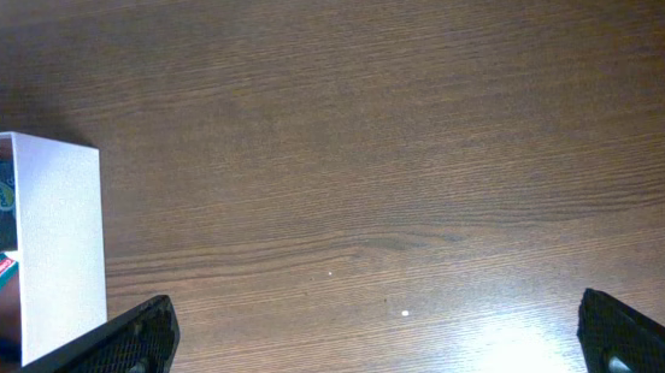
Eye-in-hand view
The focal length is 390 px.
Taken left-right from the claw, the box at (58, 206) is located 246 mm to the left.
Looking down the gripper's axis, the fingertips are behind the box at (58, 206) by 197 mm.
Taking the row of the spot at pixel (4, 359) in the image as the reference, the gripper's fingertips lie above it.
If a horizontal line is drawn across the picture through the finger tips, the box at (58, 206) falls above it.
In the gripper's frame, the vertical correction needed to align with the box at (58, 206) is 81 mm down.
